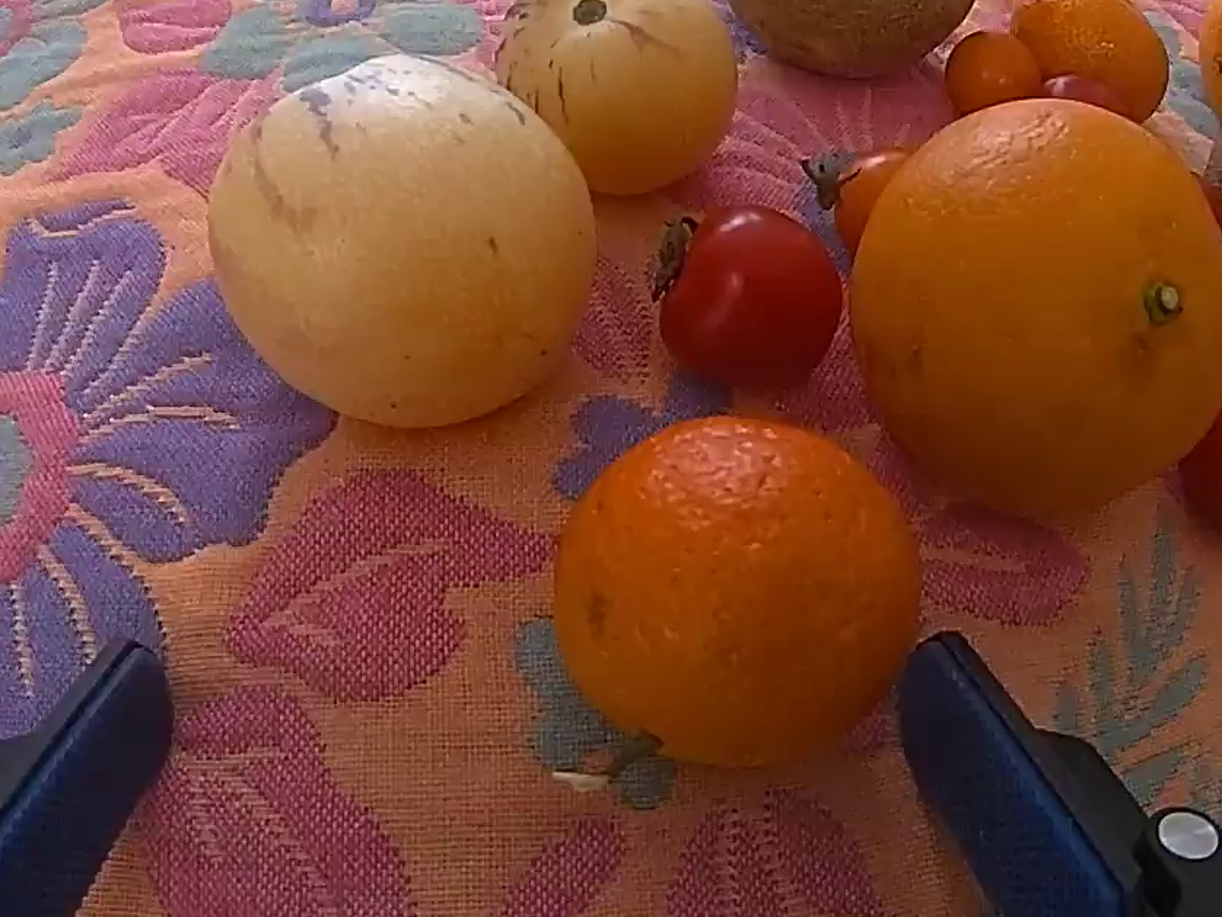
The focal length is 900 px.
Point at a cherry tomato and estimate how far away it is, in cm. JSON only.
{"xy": [745, 283], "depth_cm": 12.4}
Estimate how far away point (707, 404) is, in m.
0.136
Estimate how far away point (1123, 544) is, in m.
0.118
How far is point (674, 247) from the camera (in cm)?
13.3
